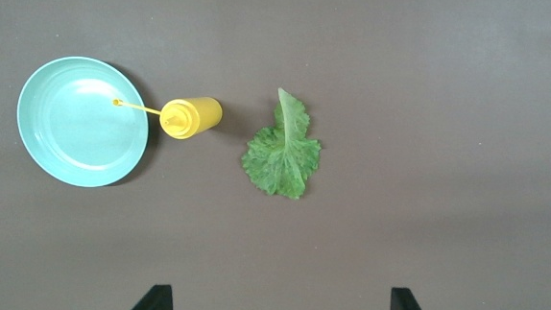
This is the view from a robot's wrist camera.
> Could you tell me the width of the mint green plate @ column 77, row 127 (inches)? Answer in JSON.
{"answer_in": 7.8}
> Depth to the green lettuce leaf @ column 284, row 153, please. Report lengths in inches. Answer in JSON.
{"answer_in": 22.8}
> Depth estimate for the yellow squeeze bottle @ column 191, row 116, please. Report lengths in inches. Answer in JSON.
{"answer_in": 17.4}
> Compute the depth of the mint green plate @ column 77, row 127 in camera coordinates. Report lengths in inches. Answer in JSON.
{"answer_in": 22.9}
